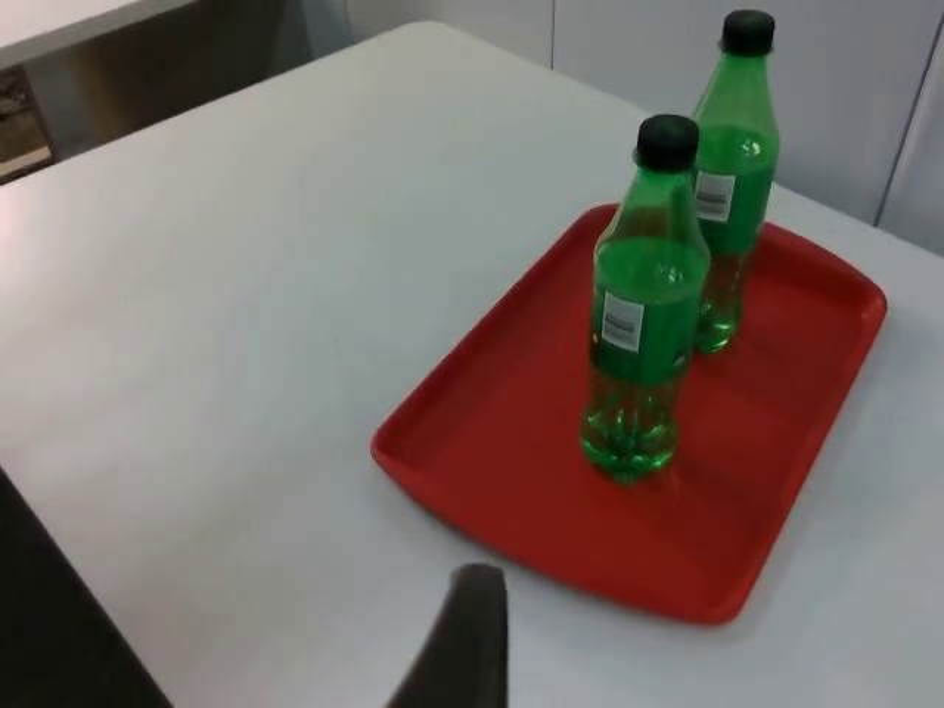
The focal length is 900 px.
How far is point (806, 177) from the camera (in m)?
0.846
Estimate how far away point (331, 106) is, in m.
0.964
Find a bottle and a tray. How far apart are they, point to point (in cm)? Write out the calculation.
Bottle: pixel (651, 254), depth ≈ 47.1 cm
Tray: pixel (480, 446), depth ≈ 60.8 cm
Difference in the image plane ≈ 14.1 cm
Depth difference = 60.8 − 47.1 = 13.7 cm
Distance = √(difference in the image plane² + depth difference²) = √(14.1² + 13.7²) = 19.7 cm
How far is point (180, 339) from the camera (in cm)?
69.5
